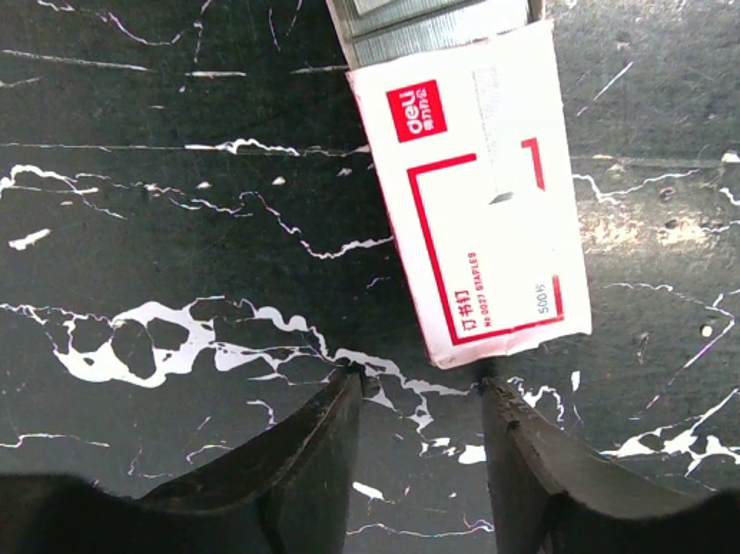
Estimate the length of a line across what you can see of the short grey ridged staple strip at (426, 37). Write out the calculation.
True size ≈ 3.3 cm
Edges: (357, 58), (528, 6)
Apparent size = √((528 - 357)² + (58 - 6)²) = 179 px
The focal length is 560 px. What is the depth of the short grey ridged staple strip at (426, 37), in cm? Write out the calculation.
Distance = focal length × true size / apparent size = 560 × 3.3 / 179 = 10.3 cm
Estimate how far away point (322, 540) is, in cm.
9.4
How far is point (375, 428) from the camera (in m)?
0.159
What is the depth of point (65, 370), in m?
0.149
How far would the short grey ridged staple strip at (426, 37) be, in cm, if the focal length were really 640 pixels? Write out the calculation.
Distance = focal length × true size / apparent size = 640 × 3.3 / 179 = 11.8 cm
